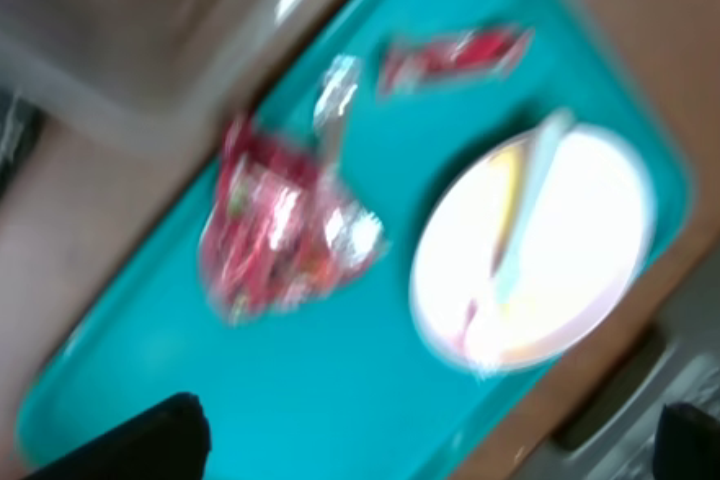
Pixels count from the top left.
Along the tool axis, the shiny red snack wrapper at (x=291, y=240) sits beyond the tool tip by 7.4 inches.
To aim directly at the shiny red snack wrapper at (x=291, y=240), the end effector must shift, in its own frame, down.
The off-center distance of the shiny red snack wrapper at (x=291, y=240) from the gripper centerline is 3.0 inches left.
